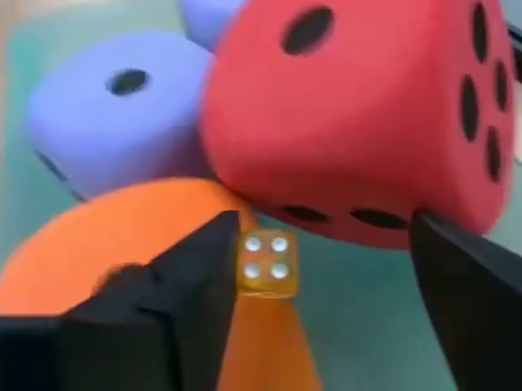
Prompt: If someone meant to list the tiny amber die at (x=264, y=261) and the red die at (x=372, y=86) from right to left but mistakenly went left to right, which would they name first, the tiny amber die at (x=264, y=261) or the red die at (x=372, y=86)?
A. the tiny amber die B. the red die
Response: A

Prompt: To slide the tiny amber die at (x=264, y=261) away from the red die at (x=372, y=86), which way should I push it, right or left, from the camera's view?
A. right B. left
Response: B

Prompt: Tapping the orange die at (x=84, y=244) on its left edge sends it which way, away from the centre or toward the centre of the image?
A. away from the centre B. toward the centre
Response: B

